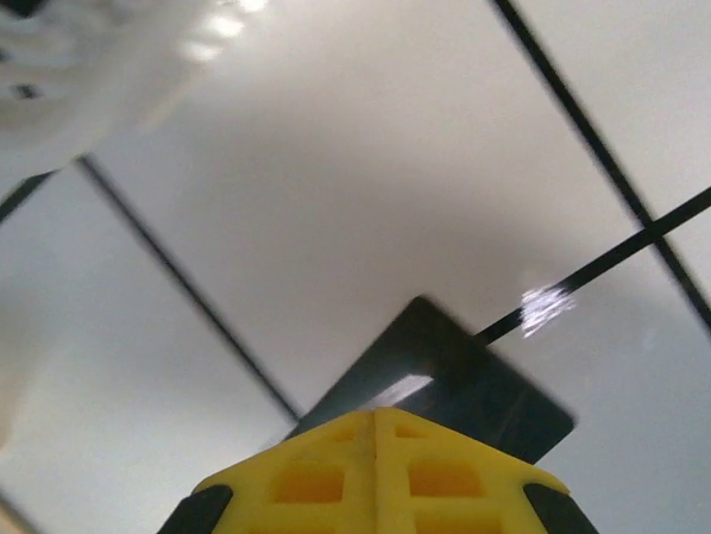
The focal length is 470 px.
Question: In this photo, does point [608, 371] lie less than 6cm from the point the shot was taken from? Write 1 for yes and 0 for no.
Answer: 0

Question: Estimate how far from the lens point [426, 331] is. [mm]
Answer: 117mm.

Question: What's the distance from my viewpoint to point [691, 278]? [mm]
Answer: 106mm.

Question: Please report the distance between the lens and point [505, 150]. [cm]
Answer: 10.4cm.

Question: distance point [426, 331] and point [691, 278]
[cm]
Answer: 6.2cm.

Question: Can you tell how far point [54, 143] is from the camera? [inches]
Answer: 4.6in.

